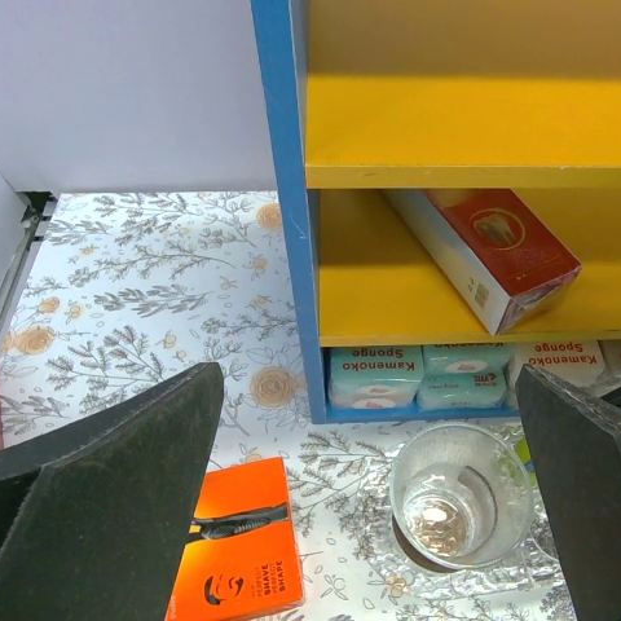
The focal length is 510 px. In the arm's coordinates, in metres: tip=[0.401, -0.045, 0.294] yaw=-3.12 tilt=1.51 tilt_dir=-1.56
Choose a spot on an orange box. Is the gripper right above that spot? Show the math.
Orange box: at (239, 572)
Spot straight below the gripper: (349, 558)
Offset right in the picture ≈ -0.074 m
Offset up in the picture ≈ -0.014 m
Picture right, in the arm's axes = (cos(yaw), sin(yaw)) = (cos(-3.12), sin(-3.12)) = (-1.000, -0.022)
Picture up, in the arm's axes = (-sin(yaw), cos(yaw)) = (0.022, -1.000)
Move = offset right × picture right + offset up × picture up = -0.074 × (-1.000, -0.022) + (-0.014) × (0.022, -1.000) = (0.074, 0.016) m
Goal = tip + move = (0.401, -0.045) + (0.074, 0.016) = (0.475, -0.029) m
Distance to move = √(0.074² + 0.016²) = 0.076 m
Lined up (within 0.02 m)? 0.076 ≥ 0.02, so no
